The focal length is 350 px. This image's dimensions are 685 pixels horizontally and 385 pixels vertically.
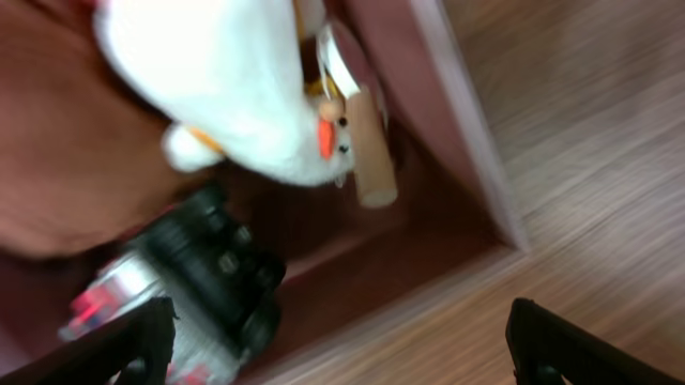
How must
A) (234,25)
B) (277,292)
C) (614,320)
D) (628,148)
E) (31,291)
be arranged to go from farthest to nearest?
(614,320)
(628,148)
(277,292)
(31,291)
(234,25)

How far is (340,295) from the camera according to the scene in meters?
0.165

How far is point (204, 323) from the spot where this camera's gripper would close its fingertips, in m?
0.061

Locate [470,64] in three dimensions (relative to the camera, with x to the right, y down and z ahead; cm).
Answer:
(7.7, -7.8, 20.9)

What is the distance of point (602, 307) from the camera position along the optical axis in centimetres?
24.9

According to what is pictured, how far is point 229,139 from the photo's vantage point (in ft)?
0.476

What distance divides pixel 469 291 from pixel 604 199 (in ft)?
0.369

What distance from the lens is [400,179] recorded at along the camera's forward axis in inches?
8.30

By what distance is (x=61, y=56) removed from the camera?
121mm

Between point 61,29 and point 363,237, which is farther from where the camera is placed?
point 363,237

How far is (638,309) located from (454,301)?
0.476 feet

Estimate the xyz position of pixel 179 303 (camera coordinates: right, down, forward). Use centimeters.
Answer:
(-5.9, 4.0, 12.5)

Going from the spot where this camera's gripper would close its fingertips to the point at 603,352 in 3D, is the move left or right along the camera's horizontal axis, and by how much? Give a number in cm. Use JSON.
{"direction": "right", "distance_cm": 4.9}

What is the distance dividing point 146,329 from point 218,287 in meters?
0.050

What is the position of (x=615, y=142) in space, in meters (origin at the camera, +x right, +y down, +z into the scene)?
(0.183, -0.034, 0.230)

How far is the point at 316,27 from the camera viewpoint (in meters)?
0.152

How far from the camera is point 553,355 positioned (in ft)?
0.247

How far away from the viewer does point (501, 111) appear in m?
0.216

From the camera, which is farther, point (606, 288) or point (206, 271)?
point (606, 288)

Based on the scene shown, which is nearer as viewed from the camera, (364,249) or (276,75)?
(276,75)

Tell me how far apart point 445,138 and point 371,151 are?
31 millimetres

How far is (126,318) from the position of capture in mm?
78

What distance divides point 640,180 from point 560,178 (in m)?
0.062

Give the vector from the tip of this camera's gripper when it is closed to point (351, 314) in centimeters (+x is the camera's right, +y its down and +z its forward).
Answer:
(0.5, 1.7, 4.9)

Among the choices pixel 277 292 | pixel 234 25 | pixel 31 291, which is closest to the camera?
pixel 234 25

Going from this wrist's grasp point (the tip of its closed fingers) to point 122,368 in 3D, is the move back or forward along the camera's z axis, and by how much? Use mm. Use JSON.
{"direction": "back", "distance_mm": 20}

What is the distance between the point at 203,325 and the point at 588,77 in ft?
0.850
